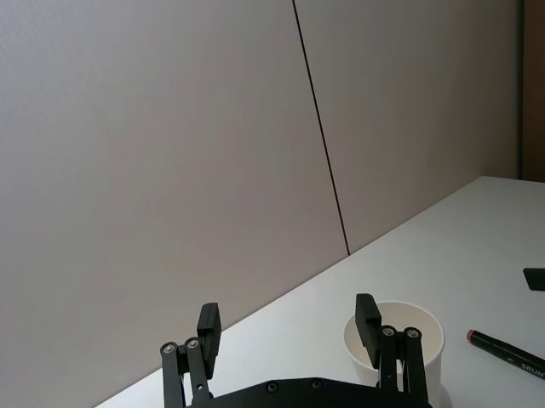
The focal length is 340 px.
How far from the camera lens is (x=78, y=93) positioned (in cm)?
38.6

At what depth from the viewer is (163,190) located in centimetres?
45.4

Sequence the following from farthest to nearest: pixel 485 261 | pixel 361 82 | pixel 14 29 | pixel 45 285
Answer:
pixel 361 82 > pixel 485 261 > pixel 45 285 > pixel 14 29

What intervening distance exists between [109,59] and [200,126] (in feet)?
0.44

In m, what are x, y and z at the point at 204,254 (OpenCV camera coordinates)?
(-0.103, 0.083, 0.501)

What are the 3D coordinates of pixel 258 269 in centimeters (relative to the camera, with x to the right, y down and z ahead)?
(-2.5, 11.6, 55.0)

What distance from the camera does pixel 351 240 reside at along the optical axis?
0.64 m

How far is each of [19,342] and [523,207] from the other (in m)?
0.83

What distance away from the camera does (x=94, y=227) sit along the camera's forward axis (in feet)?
1.38

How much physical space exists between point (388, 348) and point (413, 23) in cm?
62.6

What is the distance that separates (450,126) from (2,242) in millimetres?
778

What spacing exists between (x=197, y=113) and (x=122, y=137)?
102 millimetres

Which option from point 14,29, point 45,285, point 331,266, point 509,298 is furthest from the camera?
point 331,266

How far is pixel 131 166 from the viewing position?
1.409 feet

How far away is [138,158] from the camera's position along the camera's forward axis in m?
0.43

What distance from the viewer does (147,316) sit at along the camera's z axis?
47.6cm

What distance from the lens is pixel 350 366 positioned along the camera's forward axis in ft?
1.33

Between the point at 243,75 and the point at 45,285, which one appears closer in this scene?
the point at 45,285

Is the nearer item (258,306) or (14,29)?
(14,29)

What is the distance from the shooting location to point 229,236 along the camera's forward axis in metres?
0.52

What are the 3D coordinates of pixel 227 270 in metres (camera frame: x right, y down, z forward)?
(-0.072, 0.112, 0.524)

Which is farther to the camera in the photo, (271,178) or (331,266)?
(331,266)

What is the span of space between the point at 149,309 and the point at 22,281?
6.20 inches
